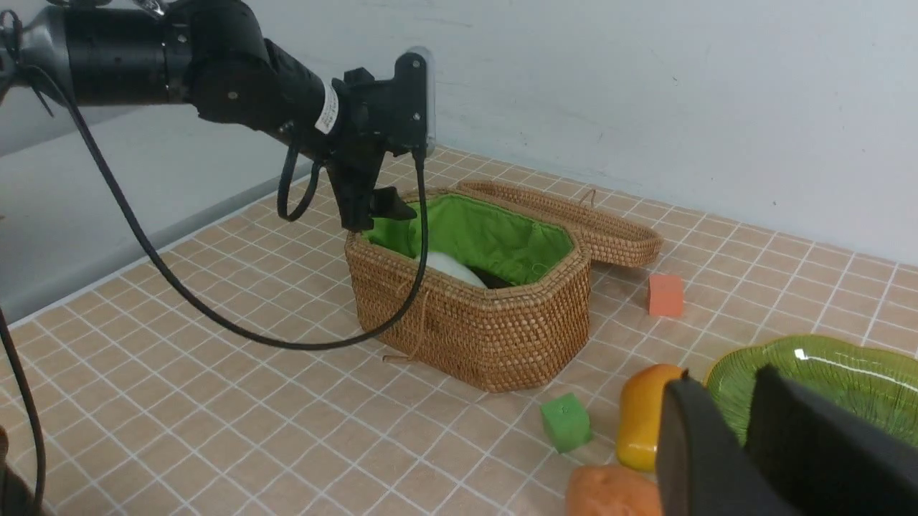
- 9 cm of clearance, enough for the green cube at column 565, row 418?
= yep
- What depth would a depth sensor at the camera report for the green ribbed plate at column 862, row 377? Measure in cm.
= 62.0
